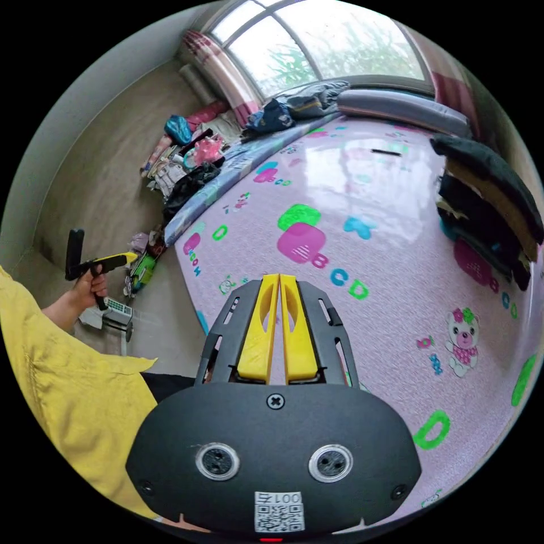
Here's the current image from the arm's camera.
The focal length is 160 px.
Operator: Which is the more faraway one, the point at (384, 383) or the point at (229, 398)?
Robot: the point at (384, 383)
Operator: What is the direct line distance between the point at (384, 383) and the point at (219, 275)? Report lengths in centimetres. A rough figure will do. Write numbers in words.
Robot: fifty-six centimetres
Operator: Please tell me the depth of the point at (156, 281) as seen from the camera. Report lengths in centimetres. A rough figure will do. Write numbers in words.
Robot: two hundred six centimetres
